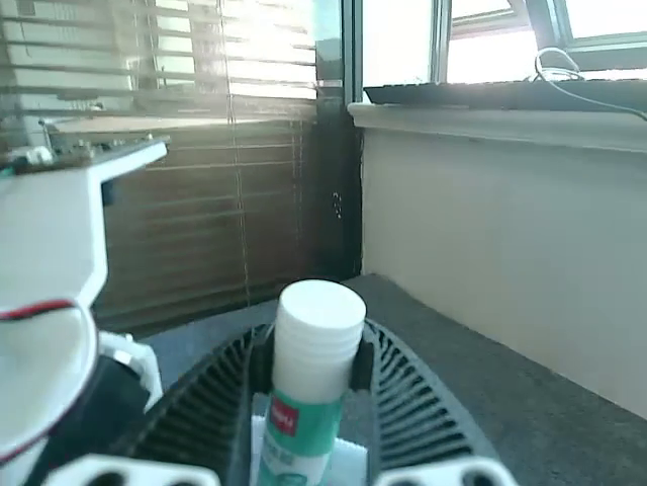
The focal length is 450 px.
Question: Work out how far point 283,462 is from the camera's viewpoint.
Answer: ~4.8 inches

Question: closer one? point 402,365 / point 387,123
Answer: point 402,365

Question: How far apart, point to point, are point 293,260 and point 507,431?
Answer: ~16.1 inches

